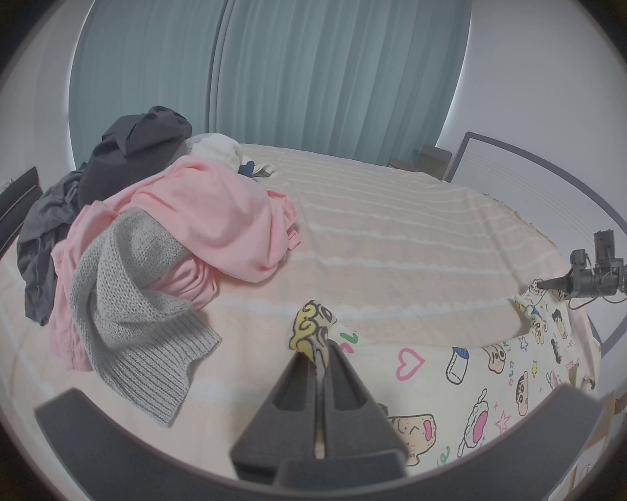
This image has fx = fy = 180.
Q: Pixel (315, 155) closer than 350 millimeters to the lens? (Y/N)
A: N
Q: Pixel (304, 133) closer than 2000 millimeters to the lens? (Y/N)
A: Y
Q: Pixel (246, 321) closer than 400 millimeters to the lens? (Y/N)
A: Y
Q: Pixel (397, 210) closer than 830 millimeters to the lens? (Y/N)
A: Y
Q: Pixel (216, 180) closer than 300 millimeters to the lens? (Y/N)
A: Y
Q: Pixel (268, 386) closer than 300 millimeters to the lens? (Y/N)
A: Y
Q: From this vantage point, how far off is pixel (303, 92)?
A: 895 millimeters
